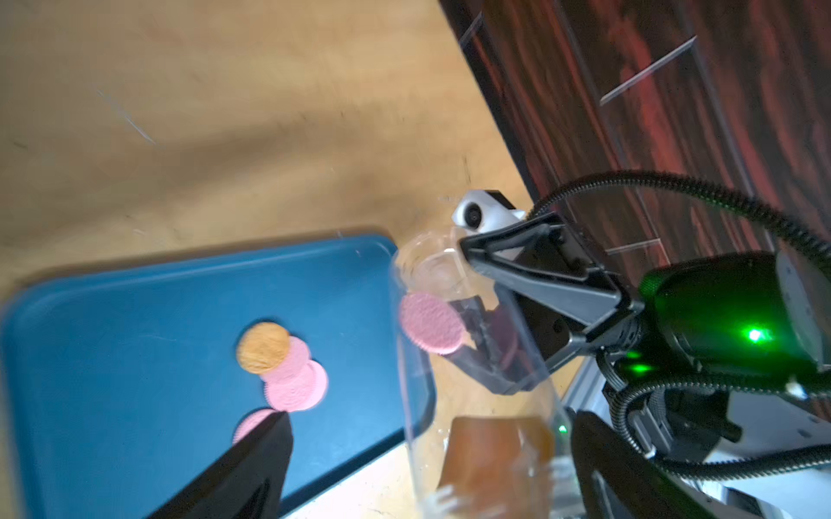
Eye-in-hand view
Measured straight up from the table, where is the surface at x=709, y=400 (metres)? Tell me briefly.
The surface at x=709, y=400 is 0.245 m above the table.
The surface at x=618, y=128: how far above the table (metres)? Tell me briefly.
The surface at x=618, y=128 is 0.155 m above the table.
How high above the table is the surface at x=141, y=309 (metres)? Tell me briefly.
Relative to the table, the height of the surface at x=141, y=309 is 0.000 m.
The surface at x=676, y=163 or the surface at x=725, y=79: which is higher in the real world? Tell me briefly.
Of the surface at x=676, y=163 and the surface at x=725, y=79, the surface at x=725, y=79 is higher.
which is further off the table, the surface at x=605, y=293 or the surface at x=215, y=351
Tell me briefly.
Of the surface at x=605, y=293 and the surface at x=215, y=351, the surface at x=605, y=293 is higher.
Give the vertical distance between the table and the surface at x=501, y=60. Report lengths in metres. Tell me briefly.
Relative to the table, the height of the surface at x=501, y=60 is 0.043 m.
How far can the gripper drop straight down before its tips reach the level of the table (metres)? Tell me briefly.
To bring its tips level with the table, the hand must descend 0.234 m.
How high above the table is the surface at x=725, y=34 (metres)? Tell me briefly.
Measured up from the table, the surface at x=725, y=34 is at 0.279 m.
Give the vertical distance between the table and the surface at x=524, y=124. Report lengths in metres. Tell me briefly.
Relative to the table, the height of the surface at x=524, y=124 is 0.032 m.
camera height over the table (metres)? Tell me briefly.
The lens's height over the table is 0.322 m.
